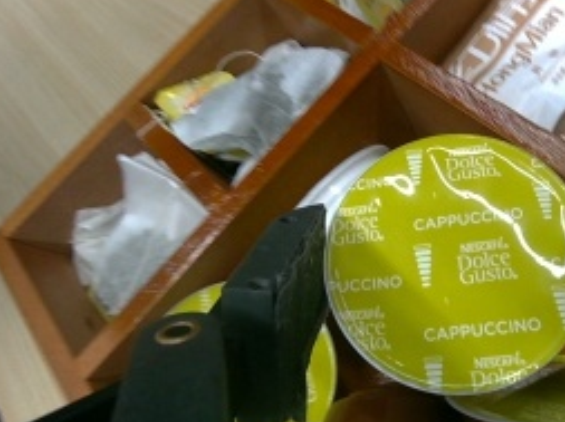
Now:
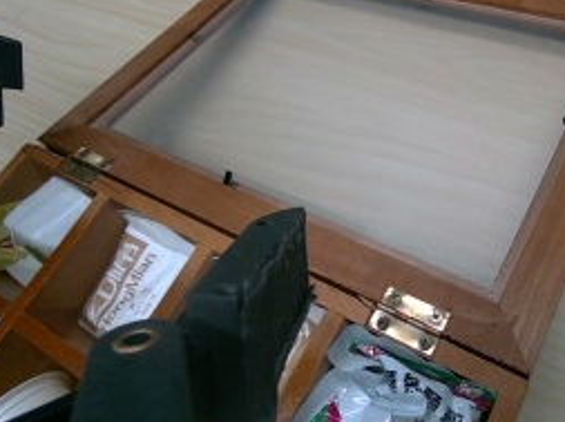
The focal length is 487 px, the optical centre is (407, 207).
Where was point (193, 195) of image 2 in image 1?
out of view
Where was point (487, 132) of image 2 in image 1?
out of view
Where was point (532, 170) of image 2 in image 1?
out of view
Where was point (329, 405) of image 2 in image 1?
out of view
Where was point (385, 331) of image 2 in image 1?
out of view
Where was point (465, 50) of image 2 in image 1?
out of view
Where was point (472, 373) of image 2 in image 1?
out of view
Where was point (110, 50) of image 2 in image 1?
out of view
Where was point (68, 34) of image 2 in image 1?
out of view
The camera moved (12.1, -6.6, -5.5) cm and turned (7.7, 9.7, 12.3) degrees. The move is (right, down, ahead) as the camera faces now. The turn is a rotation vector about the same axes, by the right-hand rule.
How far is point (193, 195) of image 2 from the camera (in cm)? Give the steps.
In image 1: out of view, so can't triangulate
Depth by eye ≈ 20.7 cm
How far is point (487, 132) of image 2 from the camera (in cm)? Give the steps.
In image 1: out of view, so can't triangulate
Depth by eye ≈ 24.9 cm
